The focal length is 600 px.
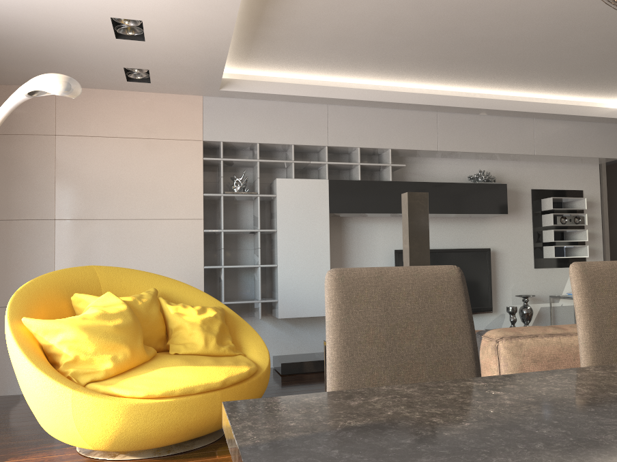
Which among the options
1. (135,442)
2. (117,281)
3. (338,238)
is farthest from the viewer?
(338,238)

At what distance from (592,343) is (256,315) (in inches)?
173

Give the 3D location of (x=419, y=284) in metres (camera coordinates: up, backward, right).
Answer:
(-0.13, -1.47, 0.28)

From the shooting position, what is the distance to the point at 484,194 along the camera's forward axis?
19.8ft

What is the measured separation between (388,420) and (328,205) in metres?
4.89

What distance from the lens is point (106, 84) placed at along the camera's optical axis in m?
5.19

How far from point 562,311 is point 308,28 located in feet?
14.2

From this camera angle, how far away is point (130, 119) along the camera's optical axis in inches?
211

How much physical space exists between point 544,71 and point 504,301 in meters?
2.53

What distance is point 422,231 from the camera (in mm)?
2481

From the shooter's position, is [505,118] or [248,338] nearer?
[248,338]

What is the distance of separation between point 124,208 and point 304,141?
167 centimetres

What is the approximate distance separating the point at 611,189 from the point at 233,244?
21.8 ft

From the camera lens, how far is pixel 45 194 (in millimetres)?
5207

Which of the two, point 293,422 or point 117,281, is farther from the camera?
point 117,281

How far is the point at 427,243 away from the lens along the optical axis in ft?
8.15

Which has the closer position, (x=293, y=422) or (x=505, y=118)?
(x=293, y=422)

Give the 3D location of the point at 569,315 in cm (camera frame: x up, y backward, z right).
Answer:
(-97, -658, 299)

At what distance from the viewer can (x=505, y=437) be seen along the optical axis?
2.29ft

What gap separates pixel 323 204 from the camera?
5.66 m

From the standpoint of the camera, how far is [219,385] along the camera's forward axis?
329 centimetres

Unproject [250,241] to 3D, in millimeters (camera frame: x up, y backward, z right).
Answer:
(-101, -5869, -542)

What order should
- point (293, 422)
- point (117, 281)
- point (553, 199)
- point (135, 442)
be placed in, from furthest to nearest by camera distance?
point (553, 199) → point (117, 281) → point (135, 442) → point (293, 422)
